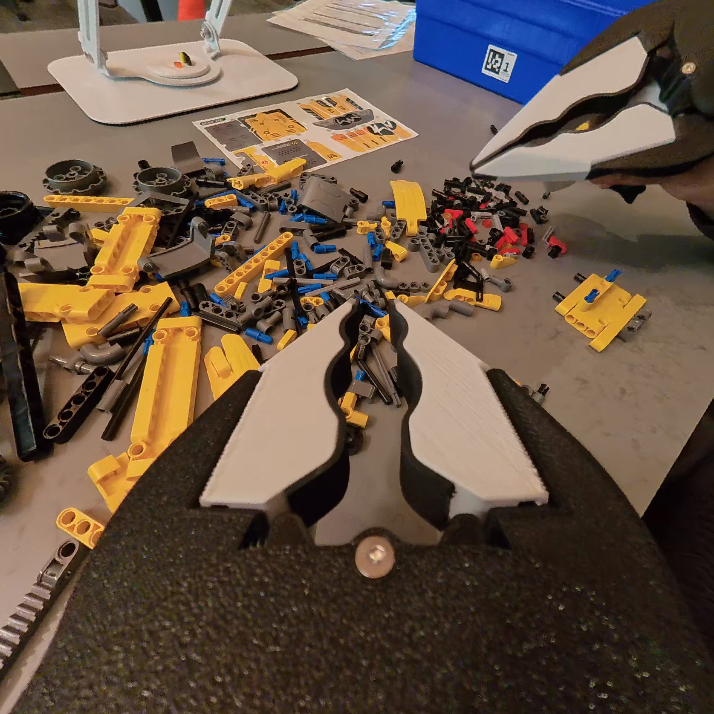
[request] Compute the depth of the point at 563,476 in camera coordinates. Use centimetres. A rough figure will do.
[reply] 7 centimetres
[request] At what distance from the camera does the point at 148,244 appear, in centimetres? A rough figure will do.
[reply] 23 centimetres
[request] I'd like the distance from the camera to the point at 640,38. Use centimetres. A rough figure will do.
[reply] 17 centimetres
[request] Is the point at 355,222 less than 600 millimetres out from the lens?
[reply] Yep
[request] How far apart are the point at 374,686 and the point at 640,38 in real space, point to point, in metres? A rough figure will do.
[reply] 0.29 metres
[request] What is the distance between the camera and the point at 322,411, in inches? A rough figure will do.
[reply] 3 inches
